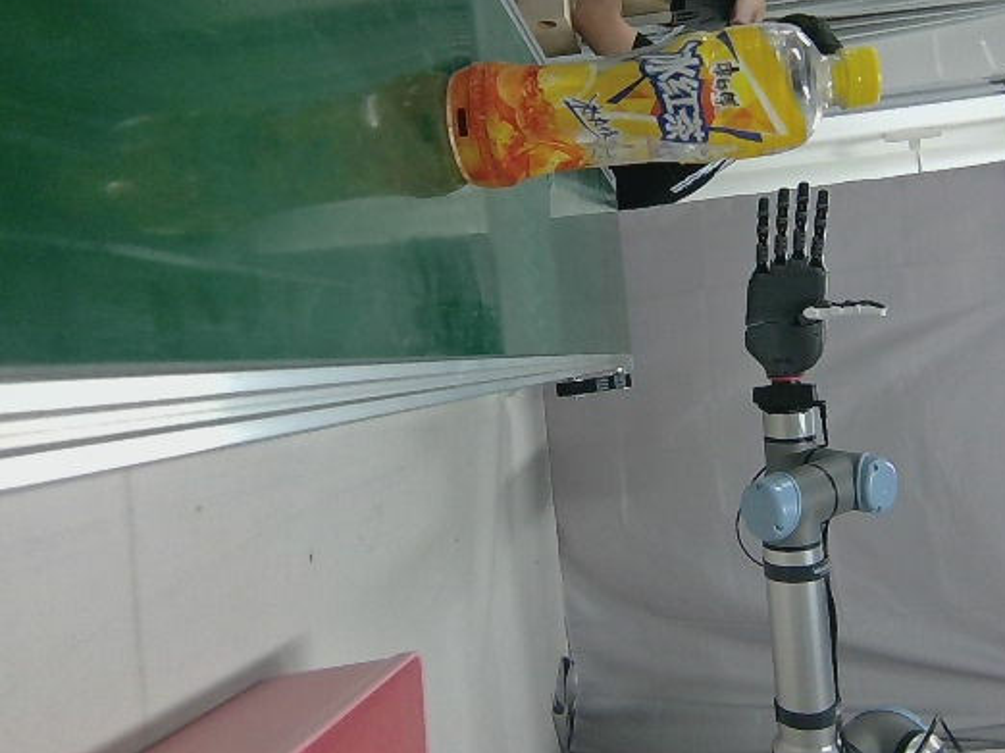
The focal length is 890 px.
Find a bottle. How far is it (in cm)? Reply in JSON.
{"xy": [738, 91], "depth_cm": 43.9}
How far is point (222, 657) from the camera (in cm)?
55.2
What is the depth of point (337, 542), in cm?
72.7
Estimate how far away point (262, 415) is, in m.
0.23
